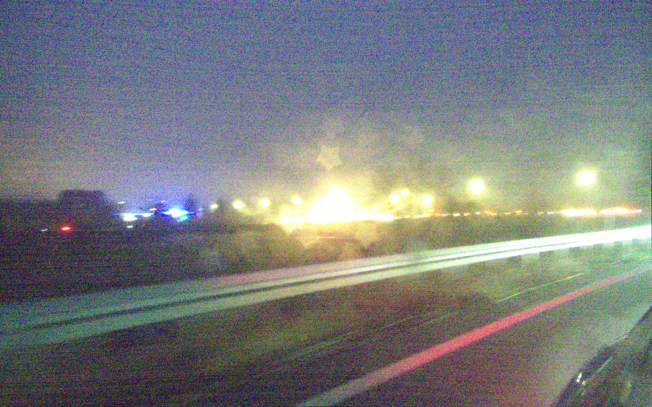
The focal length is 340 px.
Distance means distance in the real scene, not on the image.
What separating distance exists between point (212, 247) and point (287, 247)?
12.9m

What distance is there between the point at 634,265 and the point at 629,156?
36757mm

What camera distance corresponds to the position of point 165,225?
2927 inches

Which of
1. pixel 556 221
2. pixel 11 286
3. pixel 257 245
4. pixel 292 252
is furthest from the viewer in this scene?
pixel 556 221

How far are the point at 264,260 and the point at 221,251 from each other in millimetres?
13415

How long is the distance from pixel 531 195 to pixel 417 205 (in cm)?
2469

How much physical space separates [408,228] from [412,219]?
4.01 meters

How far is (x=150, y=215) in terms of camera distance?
73.5m

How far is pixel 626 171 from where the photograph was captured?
3163cm

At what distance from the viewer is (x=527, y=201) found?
70.4 meters

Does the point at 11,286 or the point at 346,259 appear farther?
the point at 346,259

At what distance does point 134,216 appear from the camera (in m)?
71.3

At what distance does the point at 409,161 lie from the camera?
7727 centimetres

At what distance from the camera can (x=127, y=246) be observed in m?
61.4

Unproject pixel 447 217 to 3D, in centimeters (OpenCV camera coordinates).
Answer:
(576, 80, 1543)

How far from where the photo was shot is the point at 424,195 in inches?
2828

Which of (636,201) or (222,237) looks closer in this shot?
(636,201)

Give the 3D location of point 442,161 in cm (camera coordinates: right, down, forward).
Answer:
(2679, -813, 7476)

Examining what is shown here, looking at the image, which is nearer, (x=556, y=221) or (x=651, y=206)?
(x=651, y=206)

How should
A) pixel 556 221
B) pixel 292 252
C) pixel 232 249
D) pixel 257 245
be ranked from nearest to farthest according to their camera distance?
pixel 292 252, pixel 232 249, pixel 257 245, pixel 556 221

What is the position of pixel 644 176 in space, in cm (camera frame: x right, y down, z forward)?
(3136, -212, 3281)

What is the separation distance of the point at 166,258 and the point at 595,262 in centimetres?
4597

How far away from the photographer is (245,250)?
5456 centimetres
